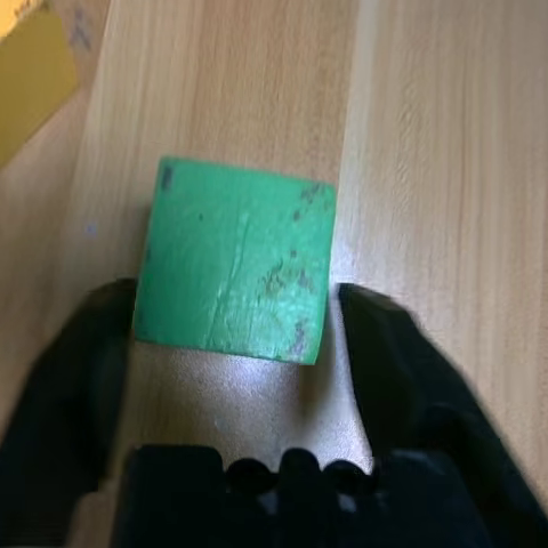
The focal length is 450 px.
Any idea how wide the green block located at (234, 280) is?
Answer: That'd be about 3.8 cm.
From the camera, how far is the green block located at (234, 280)?
Answer: Roughly 9.1 cm.
